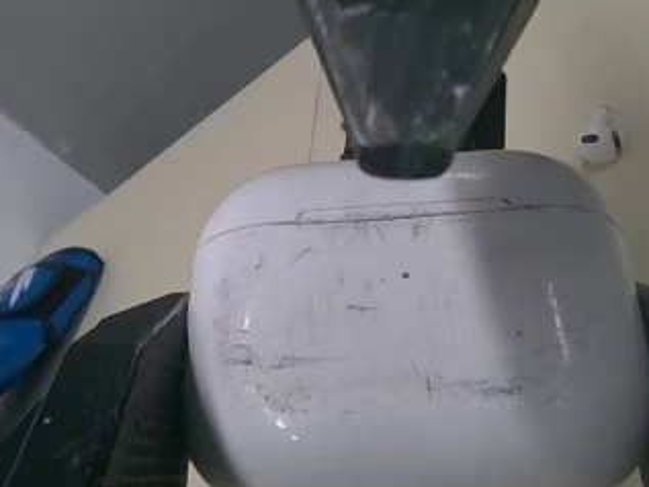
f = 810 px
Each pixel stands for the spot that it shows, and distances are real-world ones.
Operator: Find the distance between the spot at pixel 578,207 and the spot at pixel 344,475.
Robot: approx. 39 mm
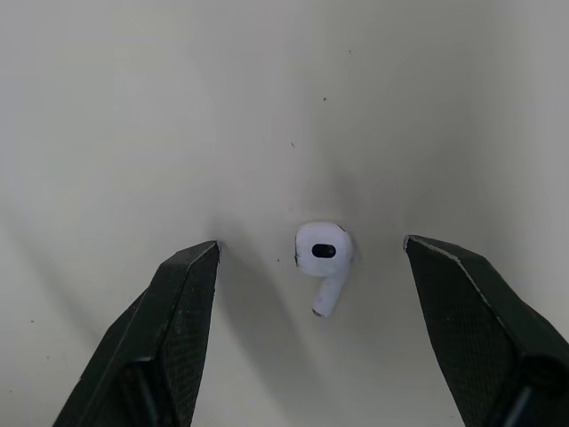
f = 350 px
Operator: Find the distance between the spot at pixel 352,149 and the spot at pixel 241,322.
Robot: approx. 65 mm
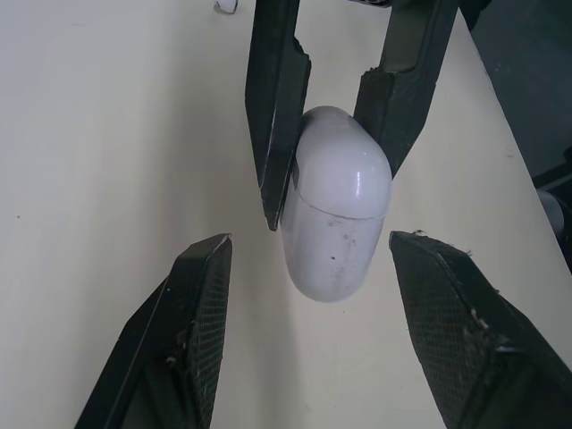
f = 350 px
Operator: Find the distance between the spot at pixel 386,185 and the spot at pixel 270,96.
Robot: approx. 34 mm
